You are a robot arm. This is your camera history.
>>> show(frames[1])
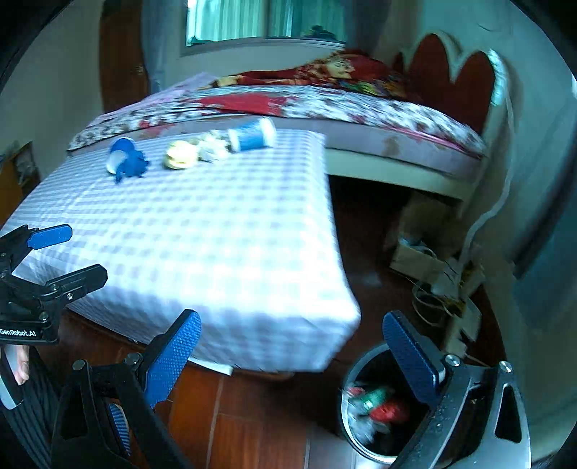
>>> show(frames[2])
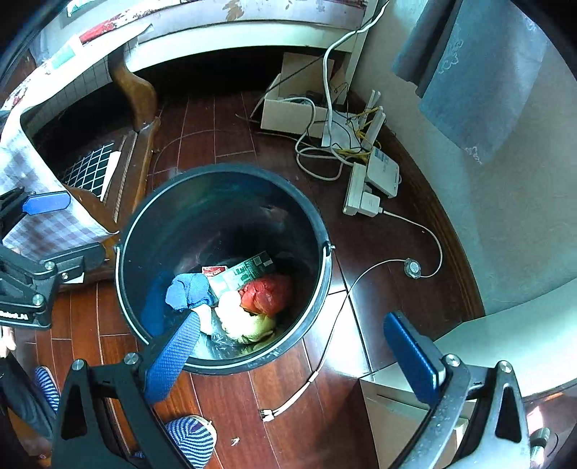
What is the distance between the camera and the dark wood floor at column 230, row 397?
About 0.35 m.
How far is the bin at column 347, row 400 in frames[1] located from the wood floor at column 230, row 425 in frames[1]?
roughly 0.34 m
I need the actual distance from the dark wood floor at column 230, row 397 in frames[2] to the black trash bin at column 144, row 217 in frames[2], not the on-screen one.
About 0.35 m, straight-line.
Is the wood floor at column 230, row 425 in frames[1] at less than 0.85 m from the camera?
Yes
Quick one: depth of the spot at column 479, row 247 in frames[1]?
It's roughly 0.67 m from the lens.
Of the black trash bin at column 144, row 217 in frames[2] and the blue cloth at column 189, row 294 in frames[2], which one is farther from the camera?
I'd go with the blue cloth.
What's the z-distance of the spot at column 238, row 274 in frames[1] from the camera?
I'd say 0.21 m.
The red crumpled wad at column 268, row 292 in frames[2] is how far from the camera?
0.33 m from the camera.
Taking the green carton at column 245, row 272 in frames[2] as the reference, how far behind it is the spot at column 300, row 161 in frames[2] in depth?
Roughly 0.22 m.
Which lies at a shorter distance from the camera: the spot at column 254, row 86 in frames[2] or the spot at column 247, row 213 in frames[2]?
The spot at column 247, row 213 in frames[2] is the nearer one.
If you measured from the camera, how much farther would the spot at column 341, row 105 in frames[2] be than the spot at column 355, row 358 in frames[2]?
The gap is 0.35 m.
